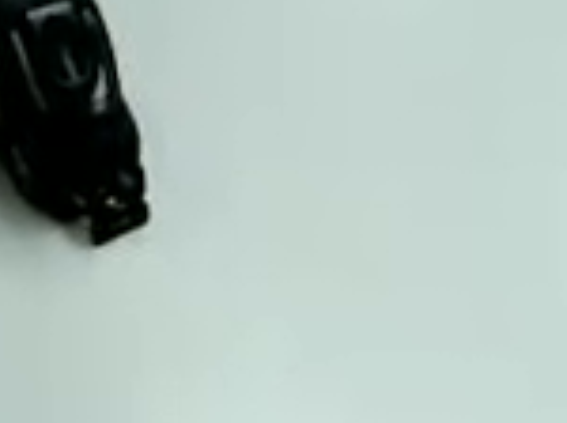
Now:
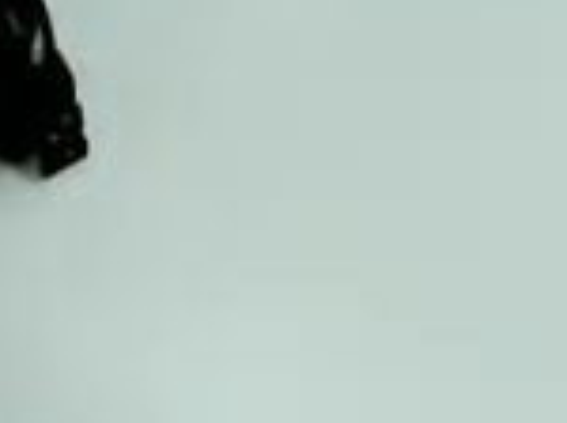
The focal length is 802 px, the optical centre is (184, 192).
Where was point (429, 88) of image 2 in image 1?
[534, 175]
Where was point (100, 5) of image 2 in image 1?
[175, 38]
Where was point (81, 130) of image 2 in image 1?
[141, 194]
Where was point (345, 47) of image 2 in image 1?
[445, 116]
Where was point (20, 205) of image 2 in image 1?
[70, 271]
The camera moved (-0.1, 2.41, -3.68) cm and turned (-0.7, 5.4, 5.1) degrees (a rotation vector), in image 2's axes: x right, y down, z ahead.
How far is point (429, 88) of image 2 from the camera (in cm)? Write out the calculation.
Same point in image 1: (534, 175)
Lens distortion: too large to triangulate
Estimated depth ~ 33.6 cm
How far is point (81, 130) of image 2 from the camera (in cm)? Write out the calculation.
Same point in image 1: (141, 194)
Lens distortion: small
Corrected for the turn = (141, 194) rotated by (0.7, -5.4, -5.1) degrees = (65, 191)
Shift in y = 191 - 130 = 61 px
Pixels from centre = 191 - 192 = -1 px
Depth = (focal length * move down - pixels from centre * move ahead) / shift = (802 * 2.41 - (-1) * (-3.68)) / 61 = (1932.82 - 3.68) / 61 = 1929.14 / 61 = 31.6 cm
